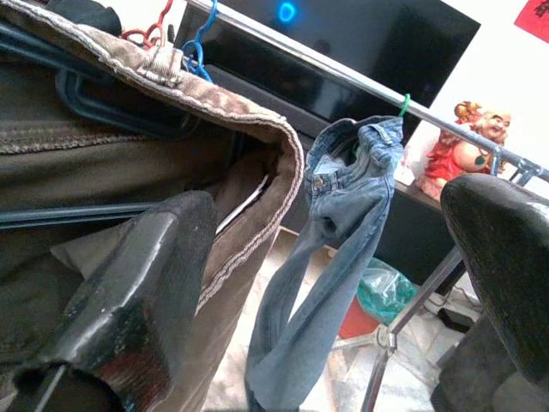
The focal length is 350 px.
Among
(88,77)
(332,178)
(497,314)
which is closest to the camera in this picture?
(497,314)

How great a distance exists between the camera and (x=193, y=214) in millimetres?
83

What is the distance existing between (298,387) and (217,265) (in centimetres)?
65.5

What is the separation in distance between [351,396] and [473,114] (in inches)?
42.46

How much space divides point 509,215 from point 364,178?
1.678ft

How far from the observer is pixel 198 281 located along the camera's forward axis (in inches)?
3.44

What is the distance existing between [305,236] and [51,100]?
2.160ft

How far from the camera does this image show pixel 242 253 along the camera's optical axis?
11.7 cm

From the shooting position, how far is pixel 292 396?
0.680m

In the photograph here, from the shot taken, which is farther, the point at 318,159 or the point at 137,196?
the point at 318,159

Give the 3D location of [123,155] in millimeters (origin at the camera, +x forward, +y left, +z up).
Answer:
(136, 60, 18)

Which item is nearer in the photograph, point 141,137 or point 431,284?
point 141,137

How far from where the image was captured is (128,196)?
144mm

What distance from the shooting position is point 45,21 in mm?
101

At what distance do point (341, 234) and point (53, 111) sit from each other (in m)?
0.559

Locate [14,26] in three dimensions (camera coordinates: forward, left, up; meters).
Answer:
(0.101, 0.077, 0.052)

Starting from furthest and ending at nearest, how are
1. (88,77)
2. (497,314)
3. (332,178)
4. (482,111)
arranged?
(482,111) → (332,178) → (88,77) → (497,314)

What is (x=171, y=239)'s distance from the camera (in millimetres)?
69

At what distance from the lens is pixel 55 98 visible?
0.392 feet

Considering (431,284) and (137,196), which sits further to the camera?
(431,284)

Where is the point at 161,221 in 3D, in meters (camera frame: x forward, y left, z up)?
(0.073, 0.024, -0.004)

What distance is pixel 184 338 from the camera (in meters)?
0.074

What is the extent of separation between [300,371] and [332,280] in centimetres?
22.1
